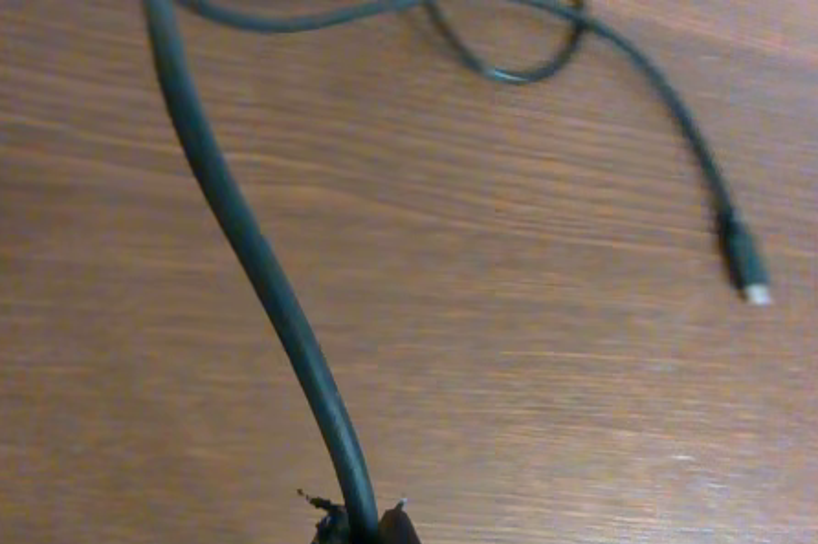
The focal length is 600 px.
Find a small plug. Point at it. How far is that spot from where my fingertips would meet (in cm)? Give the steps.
Where the fingertips would meet: pixel (373, 541), depth ≈ 9.5 cm
Small plug: pixel (738, 244), depth ≈ 24.5 cm
Forward = object depth - fingertip depth = 24.5 - 9.5 = 15.0 cm
Right of the fingertips ≈ 14.9 cm
Down from the fingertips ≈ -6.9 cm
Total distance = sqrt(forward^2 + right^2 + down^2) = sqrt(15.0^2 + 14.9^2 + (-6.9)^2) = 22.2 cm
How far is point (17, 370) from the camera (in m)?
0.17
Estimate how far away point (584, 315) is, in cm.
22.2
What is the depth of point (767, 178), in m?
0.26
